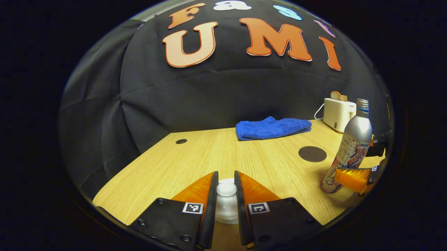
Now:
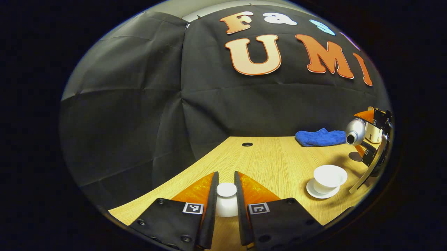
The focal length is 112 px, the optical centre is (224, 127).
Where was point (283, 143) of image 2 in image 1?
[220, 137]
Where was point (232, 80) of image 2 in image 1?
[166, 74]
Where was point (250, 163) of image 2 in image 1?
[170, 164]
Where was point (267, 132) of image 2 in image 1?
[205, 126]
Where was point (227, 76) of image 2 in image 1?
[161, 71]
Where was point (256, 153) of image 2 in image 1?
[183, 152]
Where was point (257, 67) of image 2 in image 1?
[190, 57]
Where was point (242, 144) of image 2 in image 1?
[176, 141]
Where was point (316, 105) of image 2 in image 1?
[259, 92]
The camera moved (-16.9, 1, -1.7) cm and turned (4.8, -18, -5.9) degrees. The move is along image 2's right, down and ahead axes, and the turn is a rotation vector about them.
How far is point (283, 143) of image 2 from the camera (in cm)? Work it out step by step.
Match in image 1: (220, 137)
Lens distortion: too large to triangulate
Depth by eye: about 49.6 cm
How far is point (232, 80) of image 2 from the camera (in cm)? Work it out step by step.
Match in image 1: (166, 74)
Lens distortion: too large to triangulate
Depth by eye: about 58.9 cm
